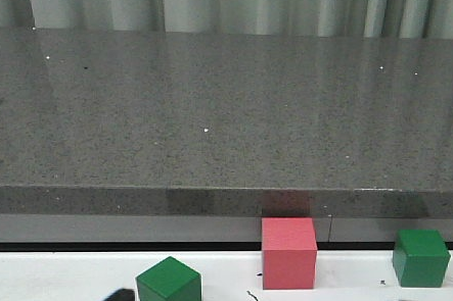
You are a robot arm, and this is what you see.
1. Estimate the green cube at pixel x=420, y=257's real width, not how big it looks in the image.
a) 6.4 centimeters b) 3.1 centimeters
a
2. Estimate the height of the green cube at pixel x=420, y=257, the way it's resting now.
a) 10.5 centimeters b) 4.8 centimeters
b
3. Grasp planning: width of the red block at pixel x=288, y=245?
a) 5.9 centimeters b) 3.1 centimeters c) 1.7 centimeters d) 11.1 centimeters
a
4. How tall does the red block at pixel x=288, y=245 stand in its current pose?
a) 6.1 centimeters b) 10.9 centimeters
a
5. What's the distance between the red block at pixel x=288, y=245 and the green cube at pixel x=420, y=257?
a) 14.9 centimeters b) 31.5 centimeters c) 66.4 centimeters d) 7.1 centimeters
a
